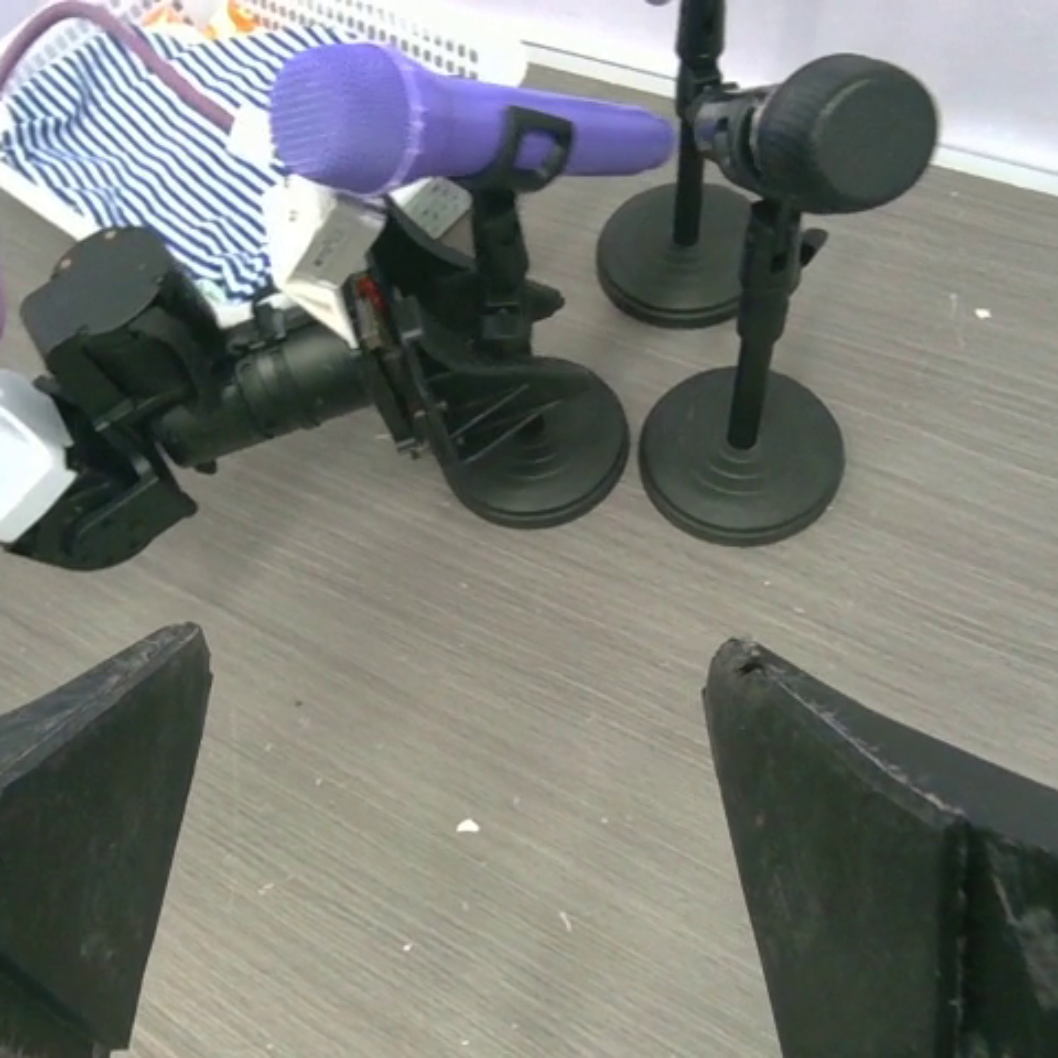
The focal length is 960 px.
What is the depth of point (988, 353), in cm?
54.5
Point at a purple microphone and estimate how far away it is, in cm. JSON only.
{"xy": [382, 122], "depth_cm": 30.2}
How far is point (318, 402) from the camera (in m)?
0.431
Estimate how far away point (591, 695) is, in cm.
49.3
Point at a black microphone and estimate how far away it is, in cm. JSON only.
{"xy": [816, 142], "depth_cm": 29.2}
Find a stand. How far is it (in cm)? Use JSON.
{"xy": [673, 230], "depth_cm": 59.7}
